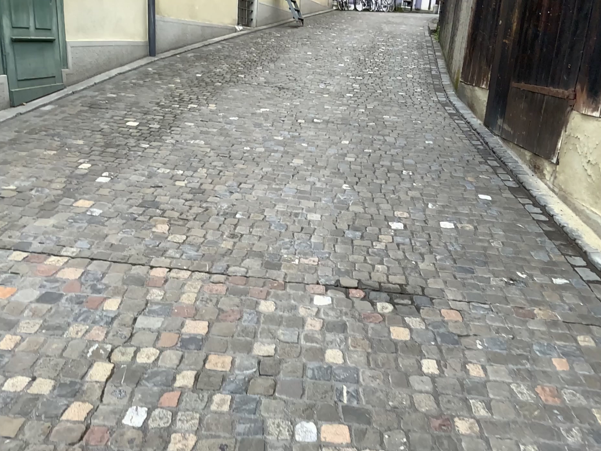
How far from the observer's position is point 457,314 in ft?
8.27

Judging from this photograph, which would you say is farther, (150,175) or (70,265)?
(150,175)

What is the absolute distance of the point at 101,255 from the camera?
2.71 meters

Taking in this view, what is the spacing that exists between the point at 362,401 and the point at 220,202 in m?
1.88

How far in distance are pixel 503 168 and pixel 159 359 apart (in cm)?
365

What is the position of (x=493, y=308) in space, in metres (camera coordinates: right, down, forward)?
(0.96, 0.42, 2.58)

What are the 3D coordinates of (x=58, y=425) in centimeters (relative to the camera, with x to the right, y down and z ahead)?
(-81, 67, 171)

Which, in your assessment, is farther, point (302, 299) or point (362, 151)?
point (362, 151)

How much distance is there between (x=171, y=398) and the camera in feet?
6.13

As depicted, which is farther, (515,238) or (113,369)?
(515,238)

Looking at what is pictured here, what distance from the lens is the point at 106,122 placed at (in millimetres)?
4927

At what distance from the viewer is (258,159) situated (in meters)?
4.31

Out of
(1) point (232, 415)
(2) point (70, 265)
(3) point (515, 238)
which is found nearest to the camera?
(1) point (232, 415)

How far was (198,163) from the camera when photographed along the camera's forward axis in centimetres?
407

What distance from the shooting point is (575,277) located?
294 centimetres

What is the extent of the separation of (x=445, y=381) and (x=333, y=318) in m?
0.56

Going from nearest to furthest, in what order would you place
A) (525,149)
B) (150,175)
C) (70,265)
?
(70,265) < (150,175) < (525,149)

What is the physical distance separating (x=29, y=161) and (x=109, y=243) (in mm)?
1607

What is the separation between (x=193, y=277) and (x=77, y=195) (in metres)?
1.28

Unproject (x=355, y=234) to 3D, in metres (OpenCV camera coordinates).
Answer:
(0.34, 0.05, 3.22)

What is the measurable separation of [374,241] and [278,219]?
633 mm

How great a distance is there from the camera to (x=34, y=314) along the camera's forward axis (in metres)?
2.26

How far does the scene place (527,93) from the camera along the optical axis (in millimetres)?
4571
